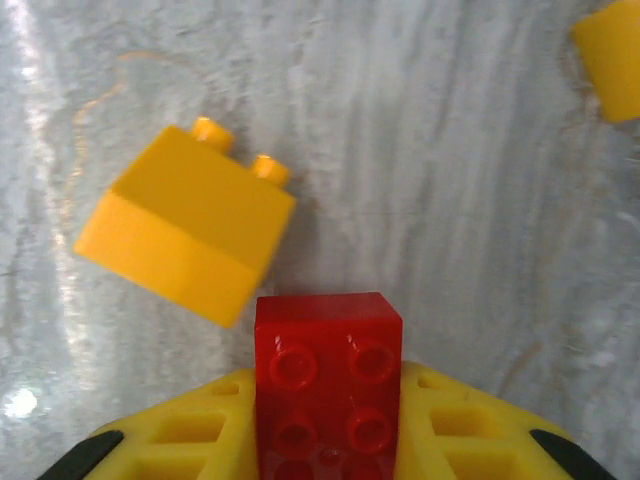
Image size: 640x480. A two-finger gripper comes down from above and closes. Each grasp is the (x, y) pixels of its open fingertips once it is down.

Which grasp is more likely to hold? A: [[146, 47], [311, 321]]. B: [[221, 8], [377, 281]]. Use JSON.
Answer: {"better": "A", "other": "slips"}

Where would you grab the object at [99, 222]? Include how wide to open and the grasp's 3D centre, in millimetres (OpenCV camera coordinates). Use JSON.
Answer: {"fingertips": [[102, 143], [308, 262]], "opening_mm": 55, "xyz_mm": [-26, -8, 93]}

